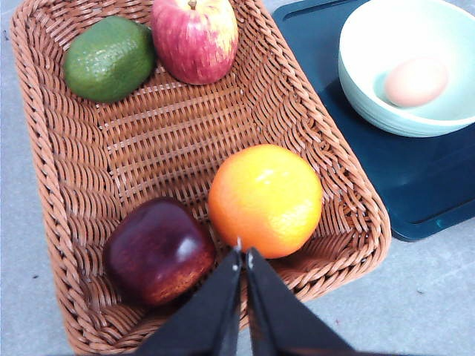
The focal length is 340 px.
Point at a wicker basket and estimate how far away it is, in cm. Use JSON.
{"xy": [106, 159], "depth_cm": 27.3}
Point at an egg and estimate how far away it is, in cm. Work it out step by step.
Location: (418, 81)
Opposite edges: (406, 60), (425, 103)
Size in pixels = √((425 − 406)² + (103 − 60)²) = 47 px
Physical size ≈ 4.6 cm
Depth = focal length × physical size / size in pixels = 340 × 4.6 / 47 = 33.3 cm
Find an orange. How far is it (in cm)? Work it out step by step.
Location: (264, 199)
Opposite edges: (213, 180), (319, 220)
Size in pixels = √((319 − 213)² + (220 − 180)²) = 113 px
Physical size ≈ 7.3 cm
Depth = focal length × physical size / size in pixels = 340 × 7.3 / 113 = 22.0 cm
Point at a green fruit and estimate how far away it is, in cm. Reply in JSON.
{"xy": [109, 59], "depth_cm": 25.8}
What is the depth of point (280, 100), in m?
0.269
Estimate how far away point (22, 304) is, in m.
0.239
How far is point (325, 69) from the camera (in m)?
0.341
